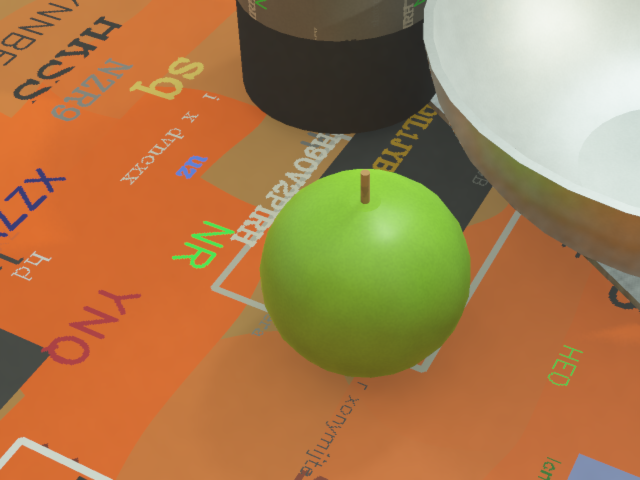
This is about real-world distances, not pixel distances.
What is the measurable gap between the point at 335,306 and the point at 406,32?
12.8 centimetres

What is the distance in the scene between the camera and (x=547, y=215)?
12.40 inches

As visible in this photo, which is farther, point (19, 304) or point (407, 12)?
point (407, 12)

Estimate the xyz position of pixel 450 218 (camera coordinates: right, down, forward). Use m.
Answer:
(0.036, -0.006, 0.317)

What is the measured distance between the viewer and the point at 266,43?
0.40 metres

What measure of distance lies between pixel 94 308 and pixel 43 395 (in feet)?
0.12

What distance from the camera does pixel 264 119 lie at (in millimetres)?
424

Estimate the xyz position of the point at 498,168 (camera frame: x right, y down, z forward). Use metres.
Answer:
(0.049, -0.020, 0.318)

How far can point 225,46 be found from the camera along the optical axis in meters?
0.46

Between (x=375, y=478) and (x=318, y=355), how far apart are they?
1.44 inches

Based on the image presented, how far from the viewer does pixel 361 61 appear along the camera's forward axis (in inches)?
15.39

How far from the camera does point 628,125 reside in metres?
0.41

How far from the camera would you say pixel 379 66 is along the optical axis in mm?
394

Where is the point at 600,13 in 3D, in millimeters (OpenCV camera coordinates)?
(103, -83, 421)

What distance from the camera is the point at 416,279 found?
0.30 metres

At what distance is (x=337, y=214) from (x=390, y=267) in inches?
0.82

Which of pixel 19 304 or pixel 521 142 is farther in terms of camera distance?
pixel 521 142

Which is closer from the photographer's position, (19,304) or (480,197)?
(19,304)

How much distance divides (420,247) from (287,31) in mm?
117

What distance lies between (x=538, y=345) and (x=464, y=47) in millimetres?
106

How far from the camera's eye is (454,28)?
380 millimetres
